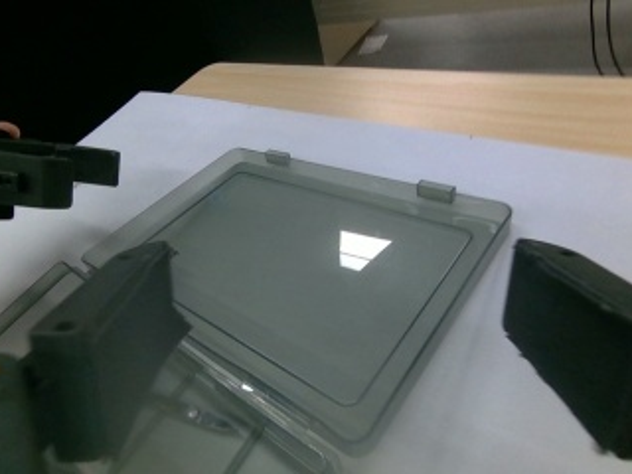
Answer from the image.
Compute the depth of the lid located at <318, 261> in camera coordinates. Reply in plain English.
The distance between the camera and the lid located at <318, 261> comes out to 23.2 cm.
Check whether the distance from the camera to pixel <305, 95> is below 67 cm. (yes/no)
Yes.
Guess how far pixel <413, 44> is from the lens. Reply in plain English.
Looking through the camera, pixel <413, 44> is about 147.1 cm away.
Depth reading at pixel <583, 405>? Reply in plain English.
The estimated depth of pixel <583, 405> from the camera is 7.6 cm.
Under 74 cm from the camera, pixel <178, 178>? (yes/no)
Yes.
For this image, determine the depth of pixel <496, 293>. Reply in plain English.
From the viewpoint of this photo, pixel <496, 293> is 18.8 cm away.
